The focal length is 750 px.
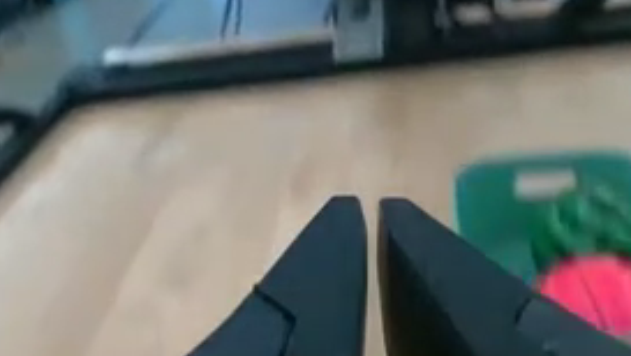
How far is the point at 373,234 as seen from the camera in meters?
0.440

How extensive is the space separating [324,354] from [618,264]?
1.010 ft

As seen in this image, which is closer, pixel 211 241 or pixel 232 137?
pixel 211 241

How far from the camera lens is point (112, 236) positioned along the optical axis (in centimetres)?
53.2

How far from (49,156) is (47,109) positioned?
0.079m

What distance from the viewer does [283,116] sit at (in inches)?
26.50

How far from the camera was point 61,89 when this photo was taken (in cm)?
77.7

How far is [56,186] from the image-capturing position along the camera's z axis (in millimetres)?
618

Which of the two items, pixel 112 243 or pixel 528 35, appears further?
pixel 528 35

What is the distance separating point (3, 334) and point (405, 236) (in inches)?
16.50

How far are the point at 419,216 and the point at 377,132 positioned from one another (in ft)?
1.703

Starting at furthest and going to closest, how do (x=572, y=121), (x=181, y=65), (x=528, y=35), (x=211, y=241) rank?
(x=181, y=65)
(x=528, y=35)
(x=572, y=121)
(x=211, y=241)

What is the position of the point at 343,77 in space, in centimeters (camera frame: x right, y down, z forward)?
(2.7, -10.0, 73.1)

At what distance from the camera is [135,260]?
50.3 cm

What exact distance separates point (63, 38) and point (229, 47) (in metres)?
3.533

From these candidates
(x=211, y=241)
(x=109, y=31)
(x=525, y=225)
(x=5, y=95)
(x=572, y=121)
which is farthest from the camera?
(x=109, y=31)

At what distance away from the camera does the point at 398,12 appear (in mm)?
725

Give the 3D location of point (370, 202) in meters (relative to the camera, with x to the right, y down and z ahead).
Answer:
(0.038, 0.016, 0.521)

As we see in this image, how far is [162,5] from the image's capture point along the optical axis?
4080 mm

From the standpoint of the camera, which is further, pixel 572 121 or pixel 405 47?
pixel 405 47

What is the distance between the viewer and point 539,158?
1.396ft

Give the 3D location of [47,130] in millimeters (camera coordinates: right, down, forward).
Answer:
(-260, -47, 720)

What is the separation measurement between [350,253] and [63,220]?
0.515 meters
